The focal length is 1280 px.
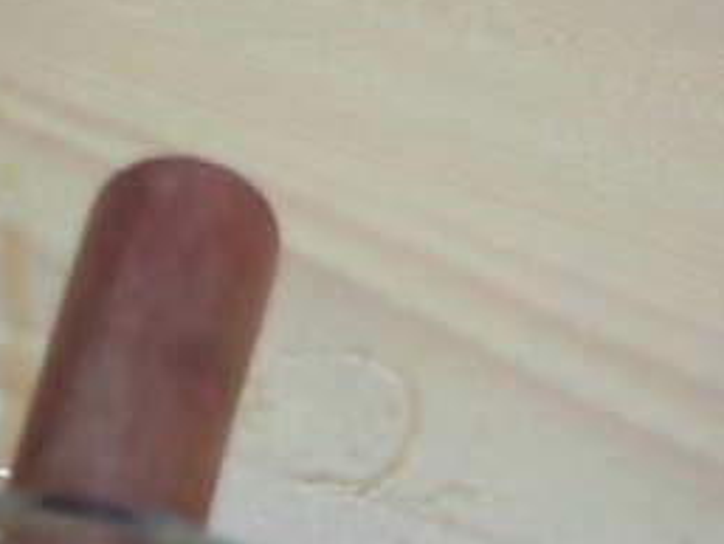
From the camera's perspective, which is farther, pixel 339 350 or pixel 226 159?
pixel 226 159

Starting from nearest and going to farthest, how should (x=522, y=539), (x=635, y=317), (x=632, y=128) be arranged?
(x=522, y=539) < (x=635, y=317) < (x=632, y=128)

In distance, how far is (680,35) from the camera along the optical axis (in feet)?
0.719

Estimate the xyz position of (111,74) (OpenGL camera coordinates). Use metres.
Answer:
(-0.038, 0.030, -0.196)

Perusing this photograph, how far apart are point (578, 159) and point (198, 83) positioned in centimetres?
5.9

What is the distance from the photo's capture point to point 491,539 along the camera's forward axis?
0.477ft

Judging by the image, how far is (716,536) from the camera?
149 millimetres

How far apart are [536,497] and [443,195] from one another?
2.05 inches

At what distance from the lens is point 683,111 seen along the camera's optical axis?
0.671 feet

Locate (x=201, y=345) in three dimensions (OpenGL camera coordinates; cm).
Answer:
(-1.3, -0.6, -10.6)

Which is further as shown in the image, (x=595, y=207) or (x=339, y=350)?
(x=595, y=207)

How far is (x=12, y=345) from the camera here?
15.7 centimetres

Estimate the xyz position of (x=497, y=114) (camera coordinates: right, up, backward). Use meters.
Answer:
(0.021, 0.024, -0.199)

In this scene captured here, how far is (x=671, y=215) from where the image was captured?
0.188 m

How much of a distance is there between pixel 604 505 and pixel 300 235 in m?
0.056

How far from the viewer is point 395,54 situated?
0.680 ft

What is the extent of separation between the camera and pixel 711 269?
180 mm

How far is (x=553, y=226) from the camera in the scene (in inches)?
7.20

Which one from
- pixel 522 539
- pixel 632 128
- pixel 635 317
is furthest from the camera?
pixel 632 128

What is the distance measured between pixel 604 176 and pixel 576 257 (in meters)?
0.019

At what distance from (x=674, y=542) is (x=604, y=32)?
0.099 meters

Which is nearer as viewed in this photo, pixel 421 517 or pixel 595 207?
pixel 421 517

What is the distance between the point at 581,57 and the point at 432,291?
6.1cm
